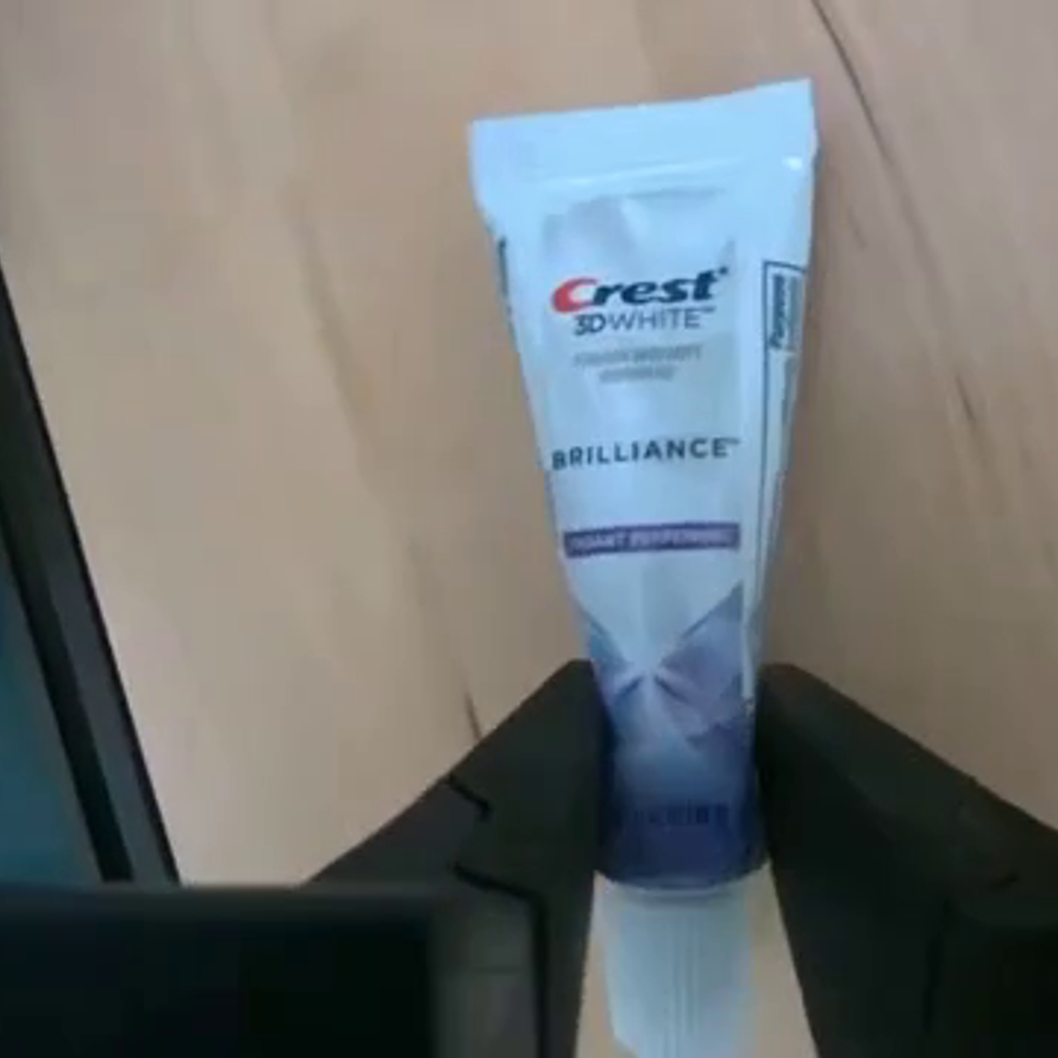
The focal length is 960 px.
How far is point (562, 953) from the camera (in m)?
0.075
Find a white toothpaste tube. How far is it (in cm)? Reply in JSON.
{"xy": [645, 201], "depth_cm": 9.0}
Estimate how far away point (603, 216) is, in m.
0.090
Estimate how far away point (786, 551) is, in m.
0.100
